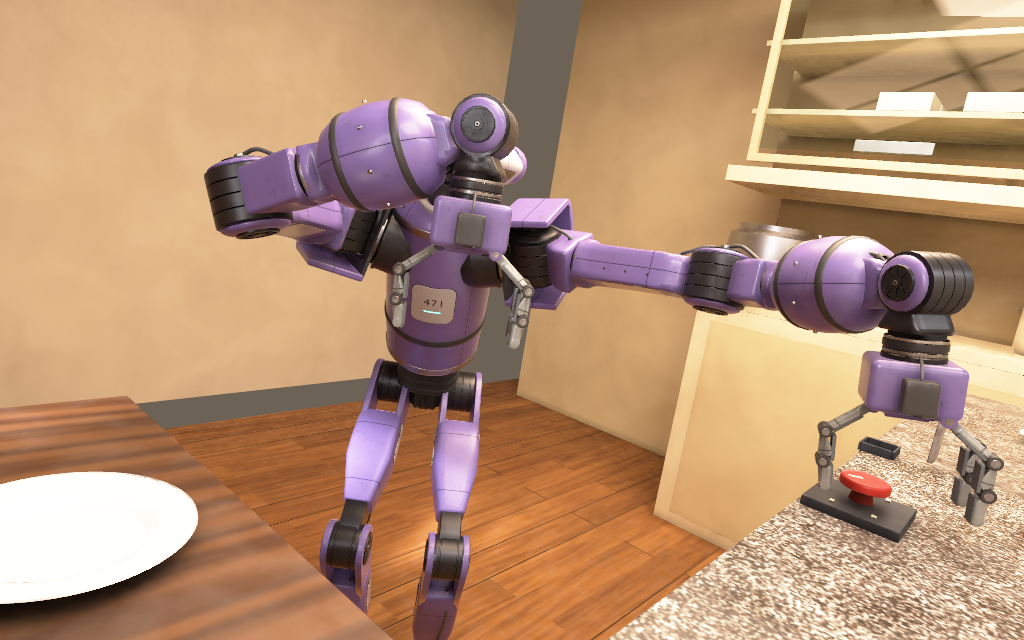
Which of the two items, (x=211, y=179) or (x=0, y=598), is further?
(x=211, y=179)

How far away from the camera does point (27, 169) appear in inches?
97.99

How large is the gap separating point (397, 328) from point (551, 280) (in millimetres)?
377

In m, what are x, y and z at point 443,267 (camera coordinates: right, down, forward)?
(-0.132, -0.101, 1.201)

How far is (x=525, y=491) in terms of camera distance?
2740 mm

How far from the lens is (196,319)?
10.217 feet

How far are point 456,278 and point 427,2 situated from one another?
10.007 ft

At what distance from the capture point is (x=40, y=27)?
2.417 meters

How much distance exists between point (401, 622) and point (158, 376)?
1982mm

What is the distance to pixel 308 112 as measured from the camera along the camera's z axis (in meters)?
3.291

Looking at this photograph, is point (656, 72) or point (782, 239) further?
point (656, 72)

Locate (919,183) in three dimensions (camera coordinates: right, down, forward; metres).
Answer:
(1.332, -0.446, 2.044)

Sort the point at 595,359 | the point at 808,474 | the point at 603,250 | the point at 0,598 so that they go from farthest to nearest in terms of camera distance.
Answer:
the point at 595,359 → the point at 808,474 → the point at 603,250 → the point at 0,598

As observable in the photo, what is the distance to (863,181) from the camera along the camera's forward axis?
7.057ft

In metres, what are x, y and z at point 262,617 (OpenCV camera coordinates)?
(-0.171, 0.204, 0.429)

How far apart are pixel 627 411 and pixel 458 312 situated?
8.167 feet

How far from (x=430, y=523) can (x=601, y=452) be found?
1.287 metres

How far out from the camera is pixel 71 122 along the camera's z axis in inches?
100.71

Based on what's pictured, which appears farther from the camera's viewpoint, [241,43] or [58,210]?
[241,43]

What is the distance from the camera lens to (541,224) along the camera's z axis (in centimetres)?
112.9

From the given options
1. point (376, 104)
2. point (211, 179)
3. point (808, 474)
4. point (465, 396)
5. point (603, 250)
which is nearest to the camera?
point (376, 104)

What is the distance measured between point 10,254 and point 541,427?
8.515ft

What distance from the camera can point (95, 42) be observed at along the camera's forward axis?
2.555 metres
